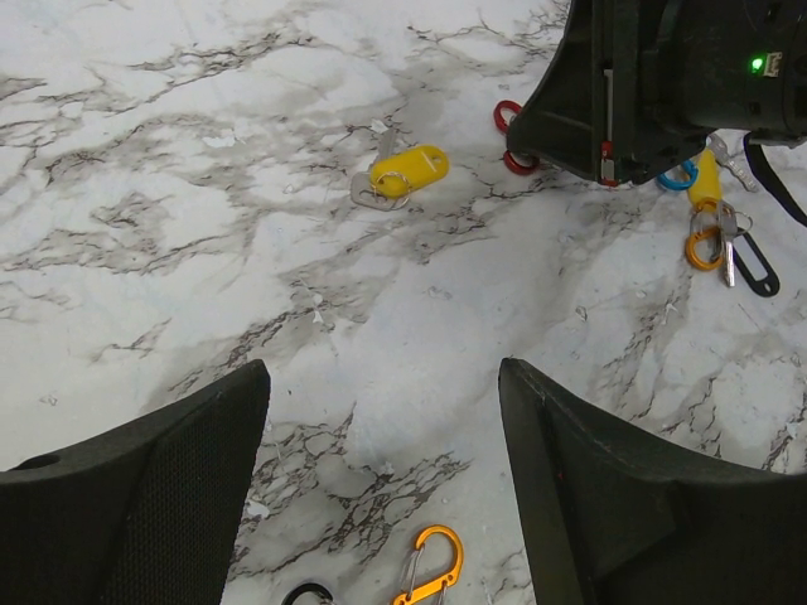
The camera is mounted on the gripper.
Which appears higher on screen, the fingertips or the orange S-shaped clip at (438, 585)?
The fingertips are higher in the 2D image.
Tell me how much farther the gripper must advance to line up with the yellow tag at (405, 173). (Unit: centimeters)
I'd say 14.4 centimeters.
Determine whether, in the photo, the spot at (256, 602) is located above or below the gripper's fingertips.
In the photo, the spot at (256, 602) is below the gripper's fingertips.
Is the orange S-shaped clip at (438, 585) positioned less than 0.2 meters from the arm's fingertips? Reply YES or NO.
YES.
